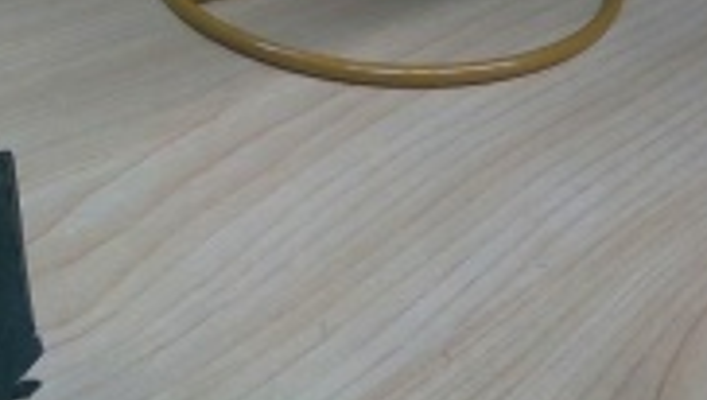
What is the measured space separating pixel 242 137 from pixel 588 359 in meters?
0.097

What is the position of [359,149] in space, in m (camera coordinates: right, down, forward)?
(0.001, -0.013, 0.209)

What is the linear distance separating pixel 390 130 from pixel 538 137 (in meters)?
0.038

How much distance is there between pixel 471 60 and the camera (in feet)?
0.790

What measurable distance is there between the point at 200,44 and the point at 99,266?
0.087m

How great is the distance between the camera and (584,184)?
204mm

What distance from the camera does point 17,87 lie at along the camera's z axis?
22.0 centimetres

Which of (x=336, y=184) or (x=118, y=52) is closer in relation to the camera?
(x=336, y=184)

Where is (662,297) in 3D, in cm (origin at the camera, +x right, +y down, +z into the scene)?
(6.5, 2.0, 17.9)

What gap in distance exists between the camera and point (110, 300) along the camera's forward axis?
16.9cm

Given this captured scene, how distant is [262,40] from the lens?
0.234 meters

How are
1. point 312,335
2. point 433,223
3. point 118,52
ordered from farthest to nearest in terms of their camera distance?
point 118,52 > point 433,223 > point 312,335

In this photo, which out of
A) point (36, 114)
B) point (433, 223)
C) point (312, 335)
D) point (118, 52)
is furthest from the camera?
point (118, 52)

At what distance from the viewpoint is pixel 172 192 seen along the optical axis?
0.194 m

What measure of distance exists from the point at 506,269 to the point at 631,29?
0.379ft

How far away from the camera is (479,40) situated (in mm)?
248

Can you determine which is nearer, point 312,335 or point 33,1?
point 312,335

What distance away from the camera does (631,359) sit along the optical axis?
16.7 cm

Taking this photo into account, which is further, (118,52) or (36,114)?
(118,52)

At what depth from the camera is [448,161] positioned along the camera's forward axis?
208mm

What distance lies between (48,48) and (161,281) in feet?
0.316

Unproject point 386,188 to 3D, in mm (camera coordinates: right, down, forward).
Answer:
(8, -3, 199)
